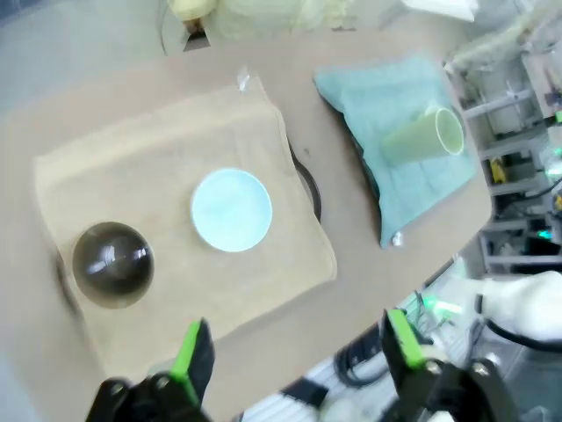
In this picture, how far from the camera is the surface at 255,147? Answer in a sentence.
The camera is 499 millimetres from the surface at 255,147.
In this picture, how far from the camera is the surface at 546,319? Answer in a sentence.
The camera is 540 millimetres from the surface at 546,319.
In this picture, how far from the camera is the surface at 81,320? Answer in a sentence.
The camera is 376 millimetres from the surface at 81,320.
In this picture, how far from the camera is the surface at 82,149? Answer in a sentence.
The camera is 397 millimetres from the surface at 82,149.
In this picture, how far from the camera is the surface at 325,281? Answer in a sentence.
The camera is 549 millimetres from the surface at 325,281.
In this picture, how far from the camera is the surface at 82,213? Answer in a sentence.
The camera is 382 millimetres from the surface at 82,213.
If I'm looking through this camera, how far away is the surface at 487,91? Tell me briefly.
2434 millimetres or so.
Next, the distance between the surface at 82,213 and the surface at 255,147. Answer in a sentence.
They're about 282 millimetres apart.
